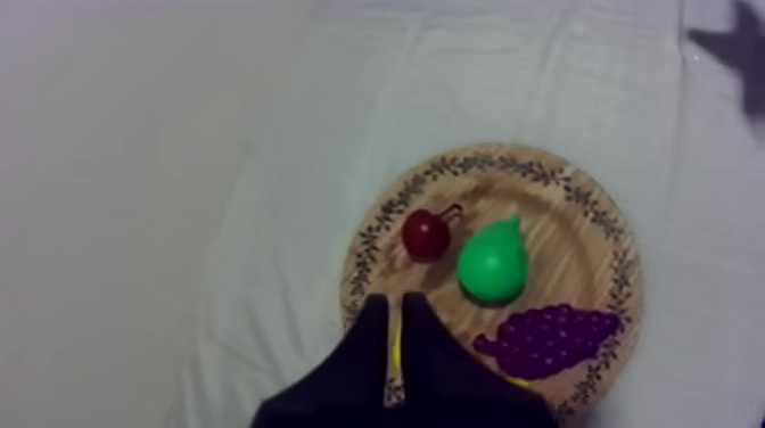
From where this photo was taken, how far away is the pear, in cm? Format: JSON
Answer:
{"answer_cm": 39.6}
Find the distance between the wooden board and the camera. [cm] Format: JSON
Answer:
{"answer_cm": 46.3}
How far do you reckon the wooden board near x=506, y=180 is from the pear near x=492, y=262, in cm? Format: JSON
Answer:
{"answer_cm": 11.0}
